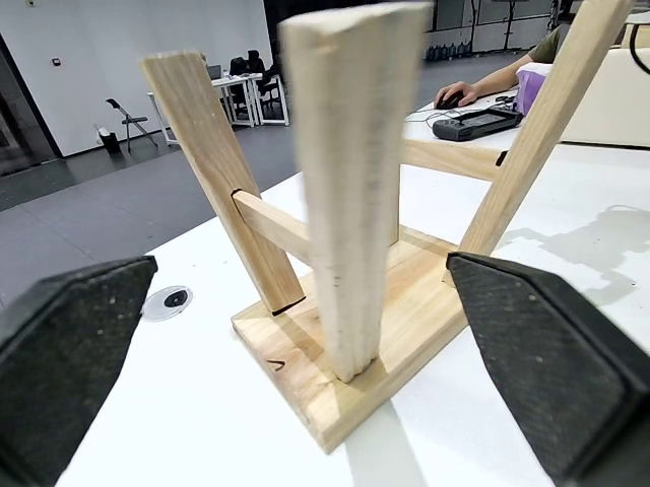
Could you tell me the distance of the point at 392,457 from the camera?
0.169 m

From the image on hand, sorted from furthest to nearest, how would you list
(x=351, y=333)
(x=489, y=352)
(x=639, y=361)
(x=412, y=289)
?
(x=412, y=289)
(x=351, y=333)
(x=489, y=352)
(x=639, y=361)

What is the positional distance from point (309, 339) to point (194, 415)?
0.090 m

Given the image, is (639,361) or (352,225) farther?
(352,225)

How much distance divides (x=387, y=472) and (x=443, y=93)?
96.3 cm

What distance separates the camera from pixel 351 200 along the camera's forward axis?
3.69 inches

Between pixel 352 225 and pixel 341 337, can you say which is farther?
pixel 341 337

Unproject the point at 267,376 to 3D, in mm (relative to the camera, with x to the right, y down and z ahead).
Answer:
(-36, 89, 220)

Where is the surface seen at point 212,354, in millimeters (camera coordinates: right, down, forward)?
(-84, 82, 247)

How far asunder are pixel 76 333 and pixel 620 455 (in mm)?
106

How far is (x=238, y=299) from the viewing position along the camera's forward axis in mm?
298

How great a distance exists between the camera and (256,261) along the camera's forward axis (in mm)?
224

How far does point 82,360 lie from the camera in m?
0.070

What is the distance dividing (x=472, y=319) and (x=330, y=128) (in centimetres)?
6.6

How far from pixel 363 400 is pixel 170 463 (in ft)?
0.389

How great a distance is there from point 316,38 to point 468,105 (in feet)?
3.146

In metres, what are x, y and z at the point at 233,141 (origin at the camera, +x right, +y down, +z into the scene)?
(-0.053, -0.070, 0.194)

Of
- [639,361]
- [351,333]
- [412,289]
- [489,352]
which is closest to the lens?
[639,361]

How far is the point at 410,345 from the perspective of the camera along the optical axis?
0.669 feet

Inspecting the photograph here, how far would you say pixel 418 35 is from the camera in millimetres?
69

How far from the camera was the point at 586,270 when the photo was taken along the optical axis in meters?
0.269

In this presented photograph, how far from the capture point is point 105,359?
0.077 m

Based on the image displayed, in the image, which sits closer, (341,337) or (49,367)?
(49,367)
